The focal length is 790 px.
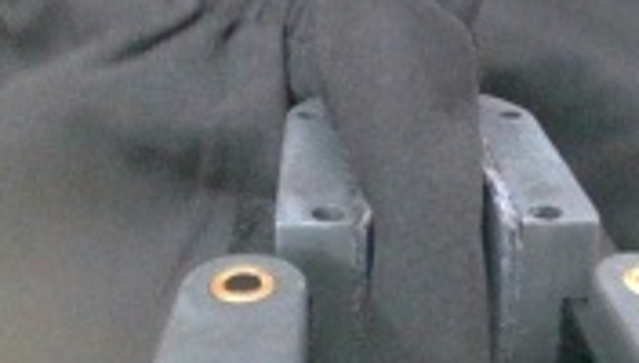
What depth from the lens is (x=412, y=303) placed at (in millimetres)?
80

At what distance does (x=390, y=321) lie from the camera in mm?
80

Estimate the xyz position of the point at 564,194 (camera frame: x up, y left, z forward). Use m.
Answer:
(-0.001, -0.025, 0.082)

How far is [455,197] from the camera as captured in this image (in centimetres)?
8.5

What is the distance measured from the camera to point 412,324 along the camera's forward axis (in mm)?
79

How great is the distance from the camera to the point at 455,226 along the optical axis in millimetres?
83

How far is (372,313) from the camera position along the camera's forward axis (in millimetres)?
81

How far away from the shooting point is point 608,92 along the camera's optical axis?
192mm

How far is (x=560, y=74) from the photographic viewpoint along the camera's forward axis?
0.197 m

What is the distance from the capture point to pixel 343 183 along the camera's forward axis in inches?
3.45

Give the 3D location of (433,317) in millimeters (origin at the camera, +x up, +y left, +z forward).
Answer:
(-13, -11, 79)

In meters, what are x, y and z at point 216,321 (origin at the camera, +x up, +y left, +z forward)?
(-0.011, 0.009, 0.067)
